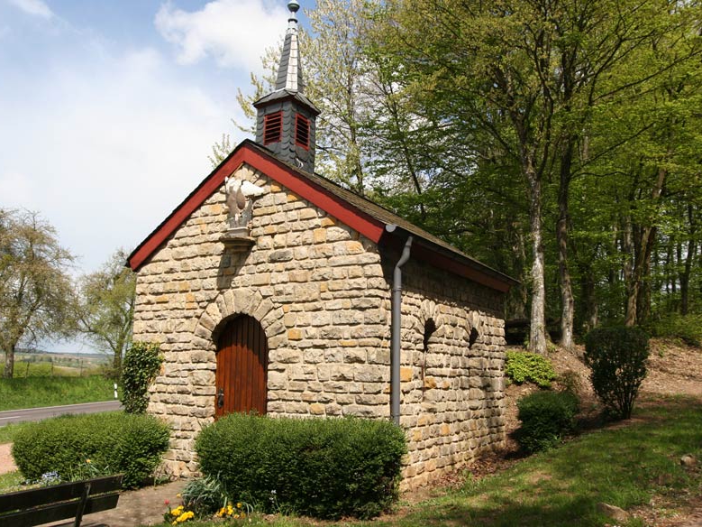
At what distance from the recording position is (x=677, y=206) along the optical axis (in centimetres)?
2089

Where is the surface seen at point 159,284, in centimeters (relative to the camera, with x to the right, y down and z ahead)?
(-387, 43, 1080)

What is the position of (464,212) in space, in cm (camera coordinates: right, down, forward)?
(480, -215, 2256)

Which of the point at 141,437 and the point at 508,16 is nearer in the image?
the point at 141,437

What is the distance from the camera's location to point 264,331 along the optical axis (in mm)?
9356

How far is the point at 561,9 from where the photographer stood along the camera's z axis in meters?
15.5

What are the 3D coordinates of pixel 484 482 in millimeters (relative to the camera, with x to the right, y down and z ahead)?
(2117, 3468, 8468)

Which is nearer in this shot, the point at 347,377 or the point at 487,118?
the point at 347,377

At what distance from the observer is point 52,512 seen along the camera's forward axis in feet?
16.6

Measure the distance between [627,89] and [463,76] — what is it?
5881 millimetres

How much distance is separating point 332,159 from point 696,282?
65.0ft

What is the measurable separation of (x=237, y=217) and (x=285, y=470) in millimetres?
4668

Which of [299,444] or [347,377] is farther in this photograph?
[347,377]

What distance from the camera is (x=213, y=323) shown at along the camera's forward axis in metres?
9.86

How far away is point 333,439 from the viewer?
6.85 meters

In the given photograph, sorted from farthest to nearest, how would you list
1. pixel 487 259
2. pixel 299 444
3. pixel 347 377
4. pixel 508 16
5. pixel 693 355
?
1. pixel 487 259
2. pixel 693 355
3. pixel 508 16
4. pixel 347 377
5. pixel 299 444

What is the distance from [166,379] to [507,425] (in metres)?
7.85

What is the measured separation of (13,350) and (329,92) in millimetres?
20330

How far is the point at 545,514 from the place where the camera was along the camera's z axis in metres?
6.30

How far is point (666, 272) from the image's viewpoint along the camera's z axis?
26536 mm

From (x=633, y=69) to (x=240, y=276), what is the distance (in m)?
15.3

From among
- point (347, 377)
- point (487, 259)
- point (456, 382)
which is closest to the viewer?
point (347, 377)

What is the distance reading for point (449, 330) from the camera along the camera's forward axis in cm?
1000
